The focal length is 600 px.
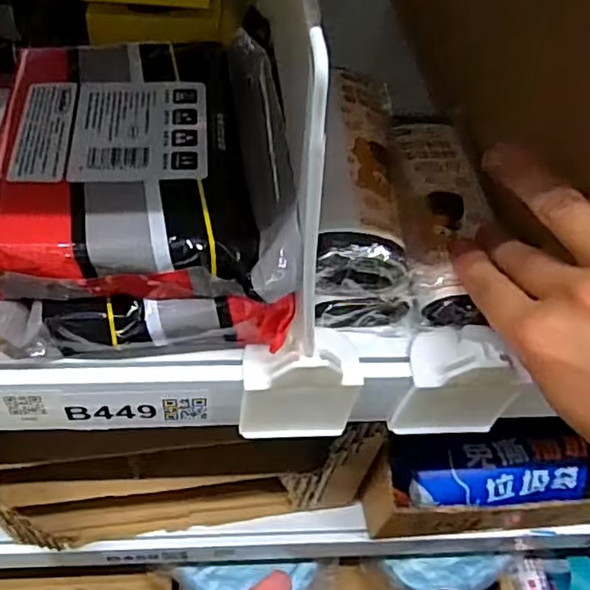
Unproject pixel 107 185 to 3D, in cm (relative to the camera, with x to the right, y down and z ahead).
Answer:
(-8.6, -4.9, 26.8)

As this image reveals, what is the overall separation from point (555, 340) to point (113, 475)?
344 millimetres

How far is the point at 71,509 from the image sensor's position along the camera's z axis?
0.488m

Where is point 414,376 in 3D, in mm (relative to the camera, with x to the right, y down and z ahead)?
(59, 42, 313)

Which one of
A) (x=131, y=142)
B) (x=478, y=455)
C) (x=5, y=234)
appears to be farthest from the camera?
(x=478, y=455)

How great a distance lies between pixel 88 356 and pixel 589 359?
0.223 meters

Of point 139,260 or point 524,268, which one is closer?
point 139,260

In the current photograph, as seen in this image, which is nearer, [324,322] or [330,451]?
[324,322]

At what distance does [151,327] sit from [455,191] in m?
0.194

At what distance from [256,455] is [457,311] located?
220mm

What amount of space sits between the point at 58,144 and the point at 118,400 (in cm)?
13.1

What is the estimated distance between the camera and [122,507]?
1.659 ft

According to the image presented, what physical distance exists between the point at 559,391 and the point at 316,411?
0.396 feet

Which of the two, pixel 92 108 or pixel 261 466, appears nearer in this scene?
pixel 92 108

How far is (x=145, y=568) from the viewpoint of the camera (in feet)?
2.188

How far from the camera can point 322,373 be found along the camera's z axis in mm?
294

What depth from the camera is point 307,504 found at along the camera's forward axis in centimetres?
54.3

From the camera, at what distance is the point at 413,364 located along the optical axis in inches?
12.45

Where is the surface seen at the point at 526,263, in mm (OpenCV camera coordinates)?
(103, -14, 290)

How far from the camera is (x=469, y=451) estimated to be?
0.532m

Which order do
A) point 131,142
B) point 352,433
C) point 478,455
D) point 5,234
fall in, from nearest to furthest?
1. point 5,234
2. point 131,142
3. point 352,433
4. point 478,455

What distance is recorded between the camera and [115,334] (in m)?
0.277

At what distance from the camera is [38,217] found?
254 mm
